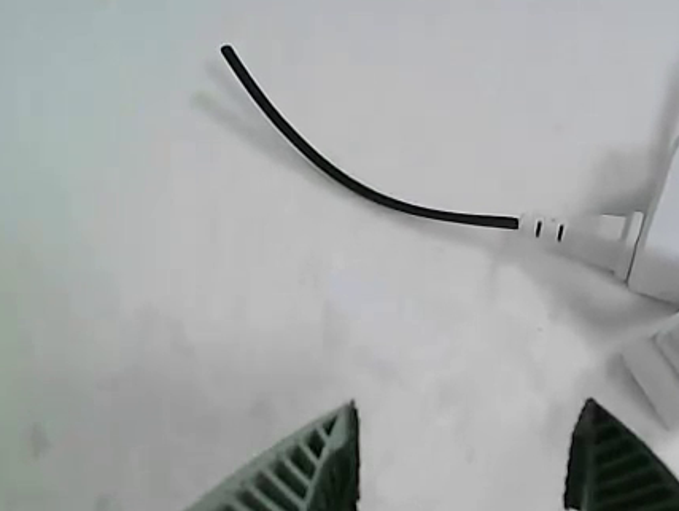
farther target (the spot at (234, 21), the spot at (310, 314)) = The spot at (234, 21).
